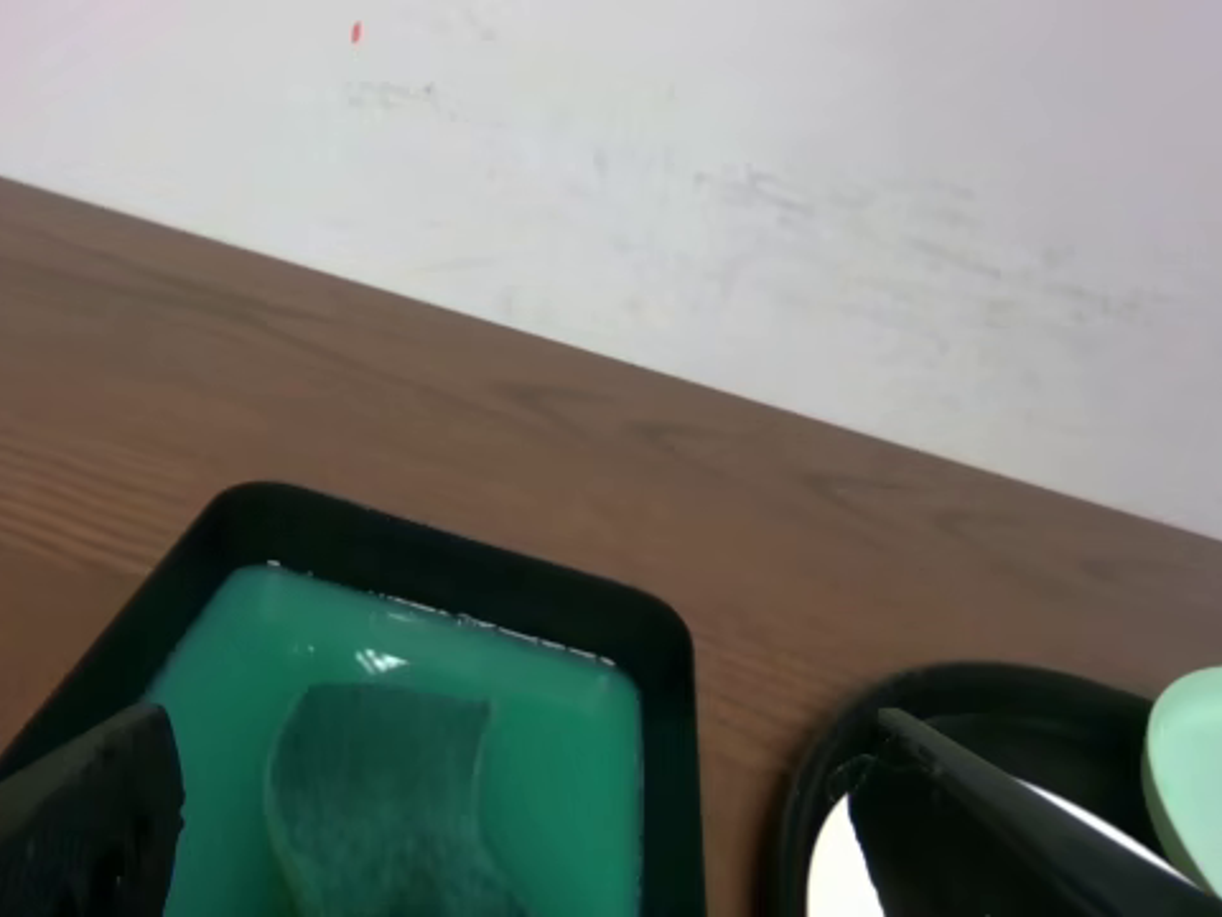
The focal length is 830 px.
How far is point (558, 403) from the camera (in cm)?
53.6
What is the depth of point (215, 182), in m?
0.577
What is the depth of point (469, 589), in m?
0.334
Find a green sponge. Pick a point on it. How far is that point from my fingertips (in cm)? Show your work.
Where the fingertips would meet: pixel (509, 753), depth ≈ 9.5 cm
Green sponge: pixel (372, 762), depth ≈ 24.8 cm
Forward = object depth − fingertip depth = 24.8 − 9.5 = 15.3 cm
Right of the fingertips ≈ -4.3 cm
Down from the fingertips ≈ 5.7 cm
Total distance = √(forward² + right² + down²) = √(15.3² + (-4.3)² + 5.7²) = 16.9 cm
